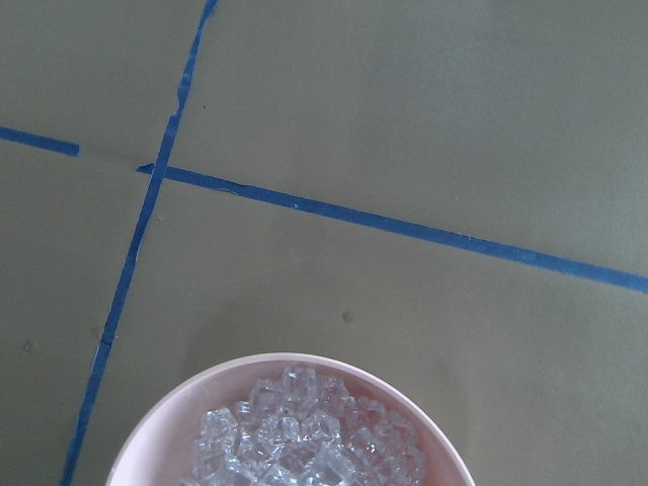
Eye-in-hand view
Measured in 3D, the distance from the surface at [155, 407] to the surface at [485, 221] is 0.243 metres.
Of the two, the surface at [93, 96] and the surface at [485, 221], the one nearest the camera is the surface at [485, 221].
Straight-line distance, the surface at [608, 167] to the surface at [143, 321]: 0.355 metres.
